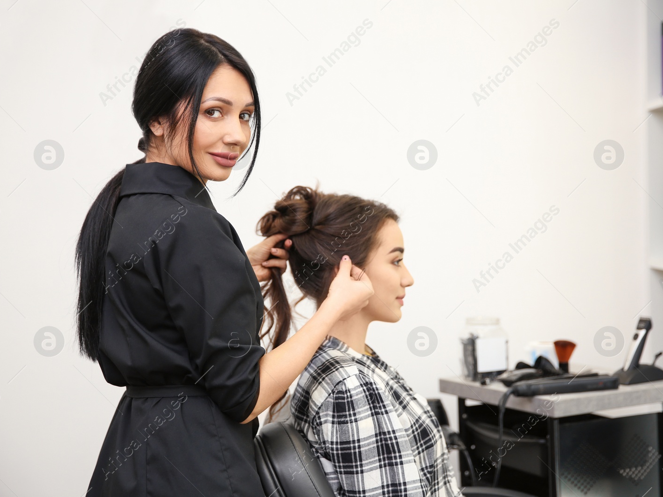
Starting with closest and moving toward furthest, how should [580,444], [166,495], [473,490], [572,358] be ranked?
[166,495] → [473,490] → [580,444] → [572,358]

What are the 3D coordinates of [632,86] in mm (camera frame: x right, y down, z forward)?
(1353, -729, 2642)

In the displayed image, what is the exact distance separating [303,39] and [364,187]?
599 millimetres

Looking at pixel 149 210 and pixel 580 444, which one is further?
pixel 580 444

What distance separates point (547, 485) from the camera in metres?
1.68

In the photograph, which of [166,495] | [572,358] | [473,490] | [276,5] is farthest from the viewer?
[572,358]

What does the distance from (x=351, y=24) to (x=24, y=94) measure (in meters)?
1.19

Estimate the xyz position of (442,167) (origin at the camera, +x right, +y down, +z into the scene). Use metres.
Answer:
(0.45, -0.33, 2.38)

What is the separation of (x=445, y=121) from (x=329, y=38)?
1.89ft

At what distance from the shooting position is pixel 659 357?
2611 millimetres

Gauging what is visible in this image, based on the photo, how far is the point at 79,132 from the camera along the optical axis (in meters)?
1.94

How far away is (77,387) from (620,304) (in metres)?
2.24

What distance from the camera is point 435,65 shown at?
238 centimetres

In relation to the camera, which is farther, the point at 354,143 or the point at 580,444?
the point at 354,143

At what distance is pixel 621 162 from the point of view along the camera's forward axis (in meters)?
2.62

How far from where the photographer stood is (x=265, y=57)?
2.15 m

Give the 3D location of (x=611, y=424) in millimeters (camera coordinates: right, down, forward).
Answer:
(825, 517, 1729)

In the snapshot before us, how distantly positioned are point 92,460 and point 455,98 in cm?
192

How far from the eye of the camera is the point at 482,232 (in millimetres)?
2438

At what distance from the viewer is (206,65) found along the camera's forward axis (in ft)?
3.34

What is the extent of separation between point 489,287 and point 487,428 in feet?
2.37

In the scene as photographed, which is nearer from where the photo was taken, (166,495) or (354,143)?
(166,495)

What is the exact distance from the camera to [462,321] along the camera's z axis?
2.39 metres
